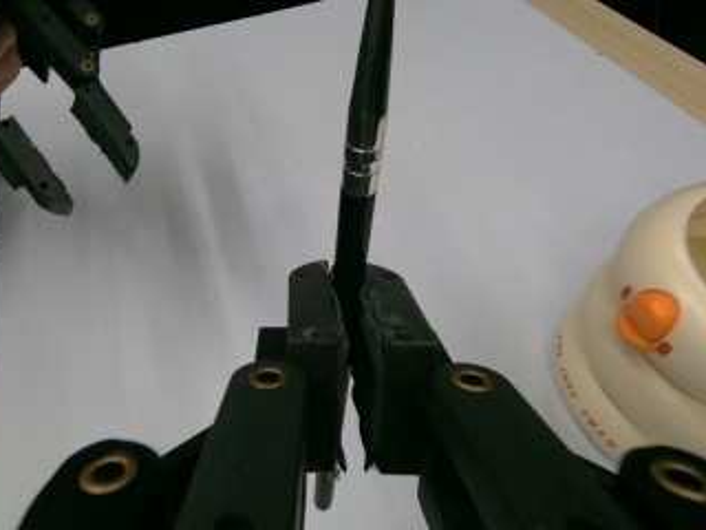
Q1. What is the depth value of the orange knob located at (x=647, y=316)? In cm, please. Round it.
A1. about 16 centimetres

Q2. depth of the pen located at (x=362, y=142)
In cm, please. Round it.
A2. about 8 centimetres

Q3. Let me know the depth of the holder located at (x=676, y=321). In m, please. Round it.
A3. about 0.15 metres

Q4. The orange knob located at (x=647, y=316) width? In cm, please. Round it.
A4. about 2 centimetres

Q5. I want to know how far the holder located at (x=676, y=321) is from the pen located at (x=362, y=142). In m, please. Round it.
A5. about 0.14 metres

